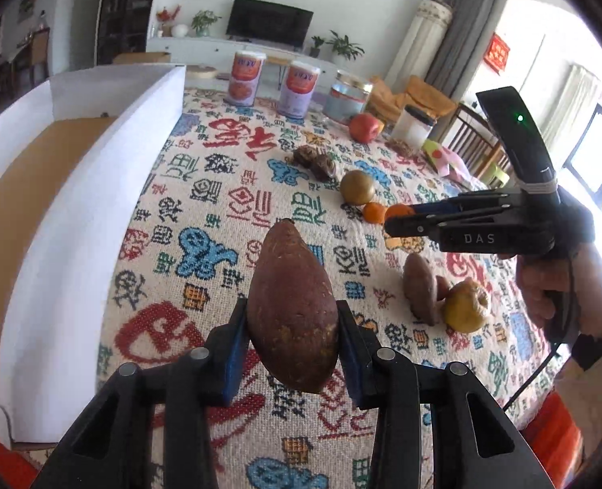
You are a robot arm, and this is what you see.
(1) Judging by depth only, is the yellowish pear located at 466,305 nearer to the viewer than the large sweet potato located at 289,302?
[1] No [2] Yes
Solution: 1
(2) From where this photo was taken, how far away is the spot at pixel 223,345?
[1] 5 centimeters [2] 8 centimeters
Solution: 2
(3) Roughly how far is the yellowish pear located at 466,305 from the spot at pixel 205,218 in the actual scene?
[1] 30 centimeters [2] 59 centimeters
Solution: 1
(4) please estimate depth for the spot at pixel 205,218
[1] 24 centimeters [2] 45 centimeters
Solution: 1
